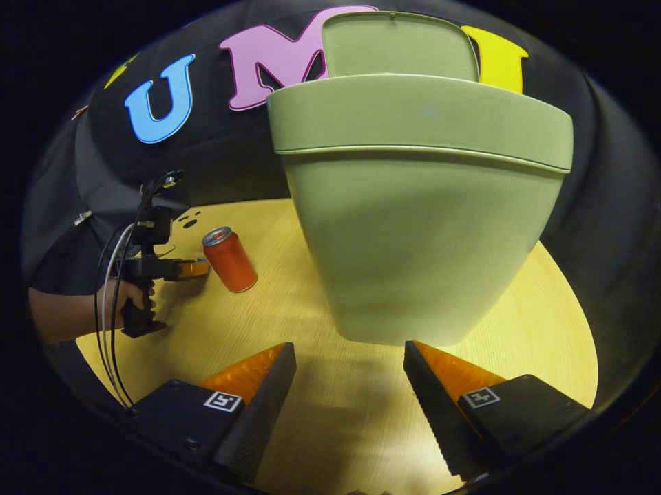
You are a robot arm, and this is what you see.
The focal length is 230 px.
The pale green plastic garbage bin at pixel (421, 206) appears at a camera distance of 10.4 cm.
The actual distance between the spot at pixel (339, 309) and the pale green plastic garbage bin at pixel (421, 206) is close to 13.5 cm.
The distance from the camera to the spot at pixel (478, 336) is 20.2 cm.
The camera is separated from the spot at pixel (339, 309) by 19.9 cm.
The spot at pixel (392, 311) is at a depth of 17.7 cm.
